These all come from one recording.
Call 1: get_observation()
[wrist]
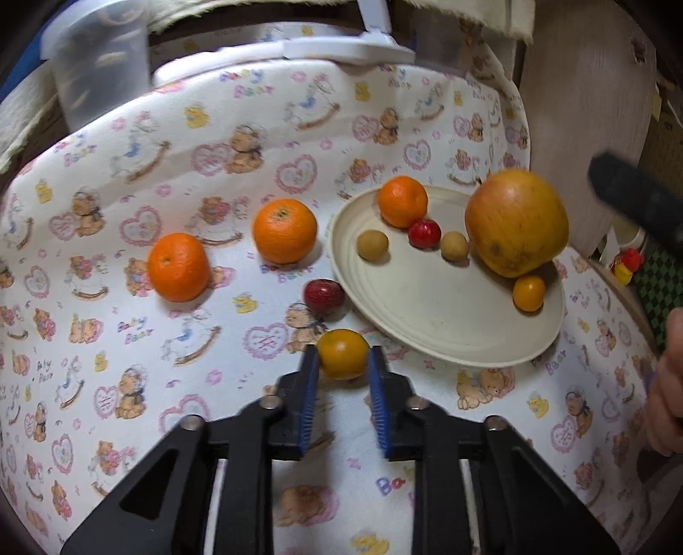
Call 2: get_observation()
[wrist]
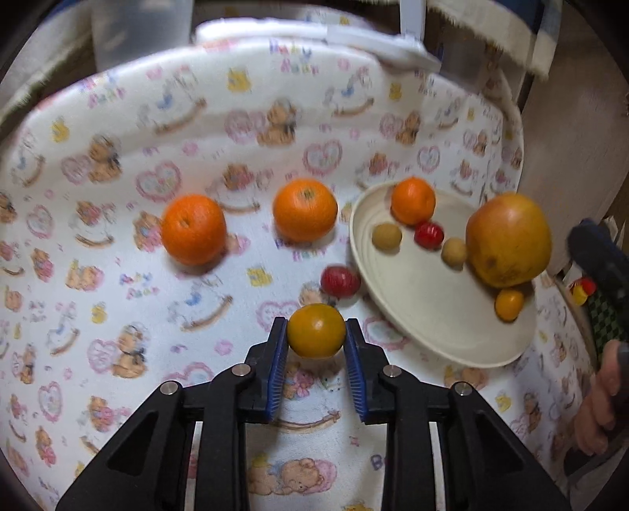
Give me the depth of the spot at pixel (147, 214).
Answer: 0.156 metres
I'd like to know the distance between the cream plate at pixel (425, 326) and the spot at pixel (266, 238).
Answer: 0.139 metres
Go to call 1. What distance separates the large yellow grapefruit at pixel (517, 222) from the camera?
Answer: 0.140 metres
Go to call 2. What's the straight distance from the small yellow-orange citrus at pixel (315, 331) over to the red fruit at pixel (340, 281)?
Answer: 0.053 metres
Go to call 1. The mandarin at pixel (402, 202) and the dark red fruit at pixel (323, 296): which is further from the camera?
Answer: The mandarin
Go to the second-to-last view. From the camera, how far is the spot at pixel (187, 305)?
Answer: 0.171 metres
